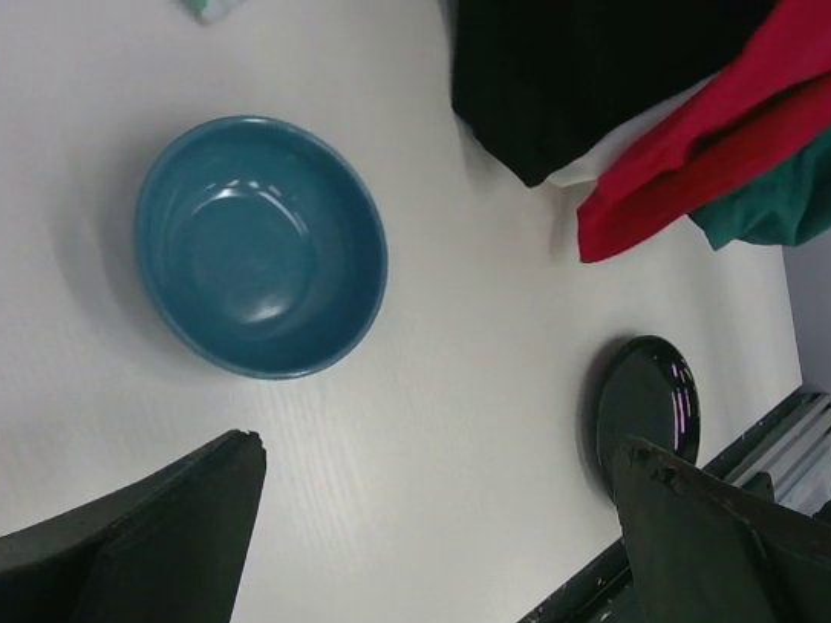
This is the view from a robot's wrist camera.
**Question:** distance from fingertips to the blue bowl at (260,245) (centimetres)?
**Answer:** 19.3 cm

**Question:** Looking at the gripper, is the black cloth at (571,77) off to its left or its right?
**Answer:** right

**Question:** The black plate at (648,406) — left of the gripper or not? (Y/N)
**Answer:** N

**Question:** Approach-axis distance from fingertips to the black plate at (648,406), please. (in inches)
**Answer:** 8.5 in

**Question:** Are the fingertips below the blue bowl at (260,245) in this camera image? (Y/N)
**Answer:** Y

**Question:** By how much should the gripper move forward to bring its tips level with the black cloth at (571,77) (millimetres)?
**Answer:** 299 mm

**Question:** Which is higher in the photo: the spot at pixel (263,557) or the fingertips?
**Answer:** the fingertips

